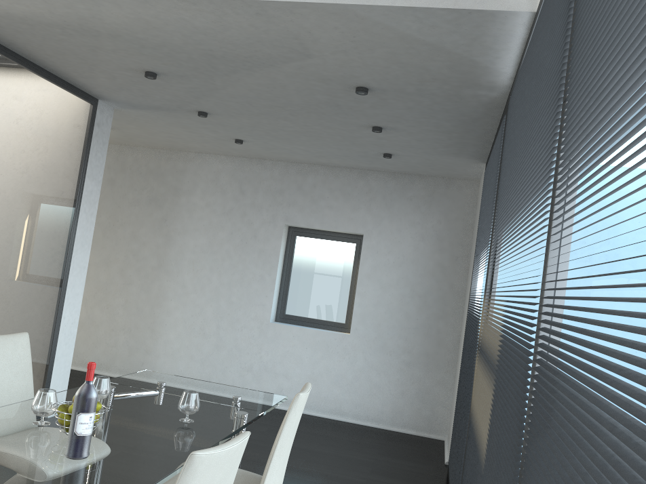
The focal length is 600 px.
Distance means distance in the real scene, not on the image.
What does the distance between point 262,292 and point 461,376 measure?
258 centimetres

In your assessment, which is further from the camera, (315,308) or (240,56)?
(315,308)

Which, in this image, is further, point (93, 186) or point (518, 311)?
point (93, 186)

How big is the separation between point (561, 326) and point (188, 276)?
19.8 ft

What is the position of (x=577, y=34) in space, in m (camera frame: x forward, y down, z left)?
(1.42, -0.49, -0.60)

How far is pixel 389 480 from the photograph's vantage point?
4.65 m

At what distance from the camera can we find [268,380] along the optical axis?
6.59m

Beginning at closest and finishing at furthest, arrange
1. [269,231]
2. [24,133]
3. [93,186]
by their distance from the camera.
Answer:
[24,133] → [93,186] → [269,231]

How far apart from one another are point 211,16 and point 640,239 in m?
2.71

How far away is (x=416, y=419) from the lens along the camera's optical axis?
246 inches

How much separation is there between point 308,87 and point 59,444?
2.64 metres

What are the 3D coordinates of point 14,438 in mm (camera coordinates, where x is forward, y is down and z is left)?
(2180, 714, 1117)

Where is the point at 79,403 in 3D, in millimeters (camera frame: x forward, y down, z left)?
(2061, 554, 833)

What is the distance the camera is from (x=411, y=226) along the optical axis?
6433mm

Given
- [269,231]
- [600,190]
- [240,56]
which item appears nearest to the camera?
[600,190]

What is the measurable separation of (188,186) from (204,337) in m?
1.76

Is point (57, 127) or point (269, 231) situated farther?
point (269, 231)

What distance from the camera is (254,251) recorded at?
22.1 ft

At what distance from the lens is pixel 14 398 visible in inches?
119

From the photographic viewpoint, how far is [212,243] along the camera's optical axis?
6.85 meters

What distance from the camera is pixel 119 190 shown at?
7.14 meters

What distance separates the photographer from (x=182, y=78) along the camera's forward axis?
4153 mm

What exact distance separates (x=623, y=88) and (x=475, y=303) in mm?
3415
